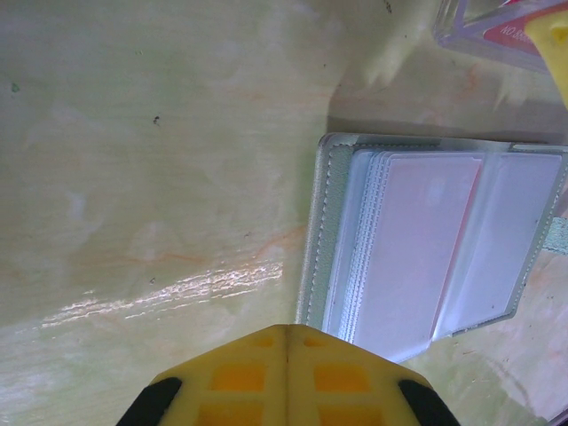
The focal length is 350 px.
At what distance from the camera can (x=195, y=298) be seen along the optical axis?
0.362 feet

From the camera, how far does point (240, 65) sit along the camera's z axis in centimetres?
9.2

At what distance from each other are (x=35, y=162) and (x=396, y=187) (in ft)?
0.34

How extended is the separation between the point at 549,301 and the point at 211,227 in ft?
0.88

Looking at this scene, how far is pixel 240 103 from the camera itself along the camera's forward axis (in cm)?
9.6

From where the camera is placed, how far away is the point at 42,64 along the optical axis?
7.3cm

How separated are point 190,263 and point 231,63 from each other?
2.28 inches

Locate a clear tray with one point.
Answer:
(497, 27)

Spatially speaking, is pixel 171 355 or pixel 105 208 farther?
pixel 171 355

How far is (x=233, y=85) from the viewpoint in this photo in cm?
9.3

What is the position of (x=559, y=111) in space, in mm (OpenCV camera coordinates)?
(137, -51, 172)

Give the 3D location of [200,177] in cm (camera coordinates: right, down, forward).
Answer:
(-2.4, -1.0, 9.8)

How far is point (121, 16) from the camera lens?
7.7 centimetres

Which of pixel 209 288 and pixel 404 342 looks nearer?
pixel 209 288

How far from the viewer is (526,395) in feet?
0.99

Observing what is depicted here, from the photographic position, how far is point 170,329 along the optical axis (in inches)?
4.32

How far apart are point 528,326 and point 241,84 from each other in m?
0.27

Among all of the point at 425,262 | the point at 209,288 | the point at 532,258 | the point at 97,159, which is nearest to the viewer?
the point at 97,159
